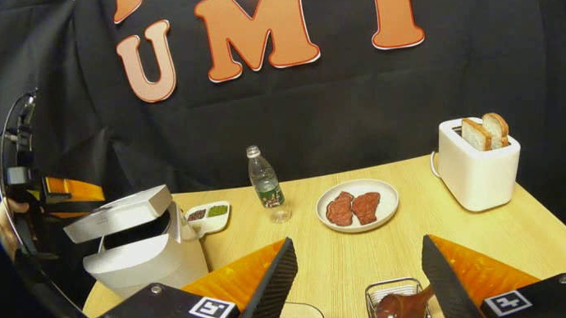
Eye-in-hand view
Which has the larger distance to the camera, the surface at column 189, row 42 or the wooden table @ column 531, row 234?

The surface at column 189, row 42 is the farther one.

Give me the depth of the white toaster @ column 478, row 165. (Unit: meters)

Maybe 0.361 m.

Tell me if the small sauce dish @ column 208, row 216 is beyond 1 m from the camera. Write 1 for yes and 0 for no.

0

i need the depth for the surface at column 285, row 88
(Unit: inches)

The depth is 28.9 in.

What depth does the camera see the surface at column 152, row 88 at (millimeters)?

833 mm or so.

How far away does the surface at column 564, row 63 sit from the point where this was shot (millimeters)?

About 389 mm.

